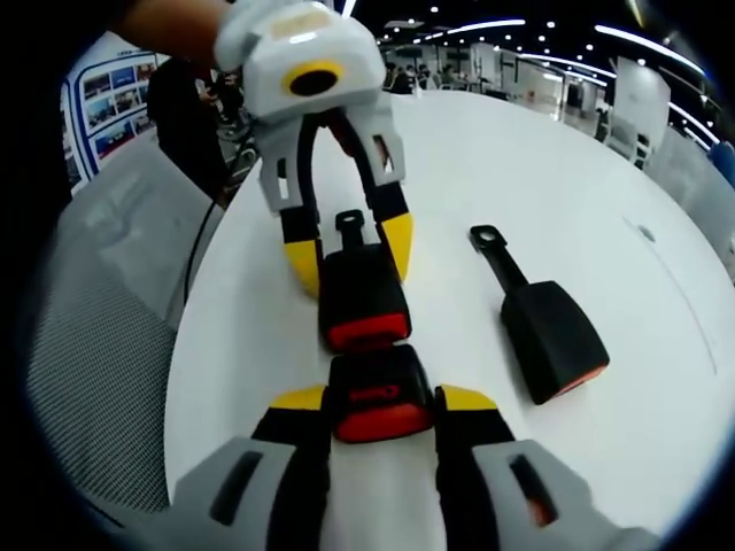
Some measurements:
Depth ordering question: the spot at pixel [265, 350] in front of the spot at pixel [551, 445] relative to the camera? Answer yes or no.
No.
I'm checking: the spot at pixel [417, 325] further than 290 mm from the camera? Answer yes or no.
No.
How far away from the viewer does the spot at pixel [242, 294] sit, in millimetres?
~189 mm.
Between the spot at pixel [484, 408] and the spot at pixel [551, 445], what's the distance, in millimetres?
~74 mm.
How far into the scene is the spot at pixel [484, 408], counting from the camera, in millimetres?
~80 mm.
